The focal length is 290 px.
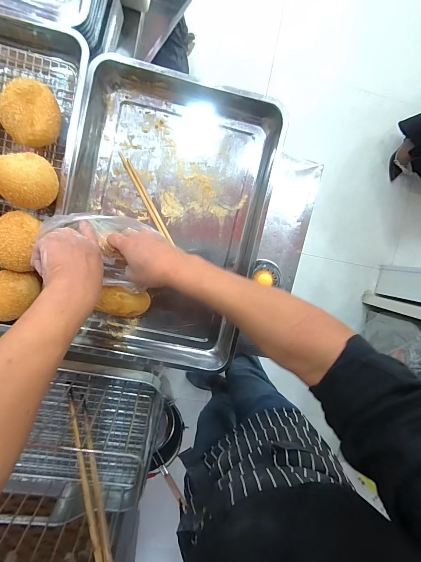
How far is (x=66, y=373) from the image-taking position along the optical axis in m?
0.487

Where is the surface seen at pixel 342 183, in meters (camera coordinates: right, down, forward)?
(0.632, -0.464, 1.372)

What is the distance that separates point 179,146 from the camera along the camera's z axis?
0.517 m

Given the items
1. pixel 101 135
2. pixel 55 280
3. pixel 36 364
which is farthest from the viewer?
pixel 101 135

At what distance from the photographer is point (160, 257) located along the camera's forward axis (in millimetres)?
403

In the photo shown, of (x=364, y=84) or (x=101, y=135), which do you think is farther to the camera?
(x=364, y=84)

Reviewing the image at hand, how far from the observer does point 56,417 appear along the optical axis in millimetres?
525

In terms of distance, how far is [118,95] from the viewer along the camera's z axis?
504 millimetres

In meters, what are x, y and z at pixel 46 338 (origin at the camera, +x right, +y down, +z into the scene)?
(-0.161, 0.056, 0.282)

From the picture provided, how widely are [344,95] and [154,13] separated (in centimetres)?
89.7

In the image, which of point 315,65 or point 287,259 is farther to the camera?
point 315,65

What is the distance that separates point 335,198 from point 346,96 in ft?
1.548

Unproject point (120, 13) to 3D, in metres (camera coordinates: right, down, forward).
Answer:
(-0.196, -0.580, 0.622)

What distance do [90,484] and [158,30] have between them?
4.494 ft

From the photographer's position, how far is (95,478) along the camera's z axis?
1.466ft

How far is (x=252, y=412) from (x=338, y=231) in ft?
3.466

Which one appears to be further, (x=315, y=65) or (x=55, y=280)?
(x=315, y=65)

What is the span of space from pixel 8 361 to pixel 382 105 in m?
1.669

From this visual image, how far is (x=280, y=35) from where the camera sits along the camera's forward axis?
1385mm

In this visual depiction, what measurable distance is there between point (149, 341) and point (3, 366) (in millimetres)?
302

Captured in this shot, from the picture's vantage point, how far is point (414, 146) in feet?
3.993

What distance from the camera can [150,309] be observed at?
0.542 m

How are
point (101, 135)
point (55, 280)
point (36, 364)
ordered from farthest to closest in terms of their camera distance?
1. point (101, 135)
2. point (55, 280)
3. point (36, 364)
